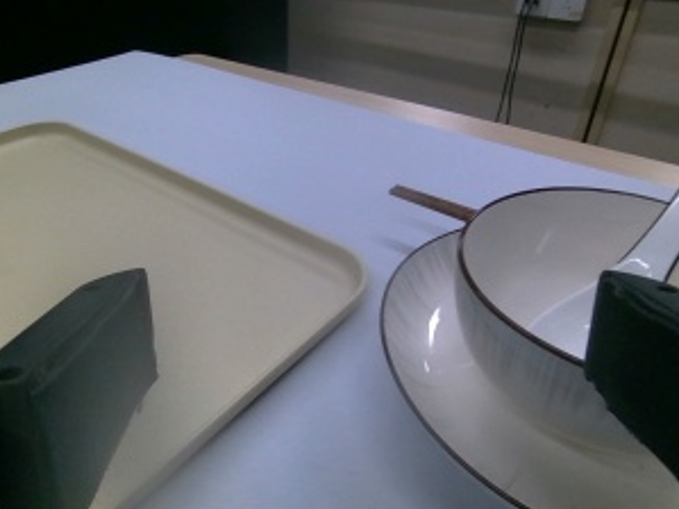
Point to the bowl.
(525, 282)

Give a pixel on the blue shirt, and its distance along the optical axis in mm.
not in view

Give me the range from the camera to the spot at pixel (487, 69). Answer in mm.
1509 millimetres

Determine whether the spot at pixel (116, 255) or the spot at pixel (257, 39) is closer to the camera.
the spot at pixel (116, 255)

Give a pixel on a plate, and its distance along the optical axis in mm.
(423, 362), 204 millimetres

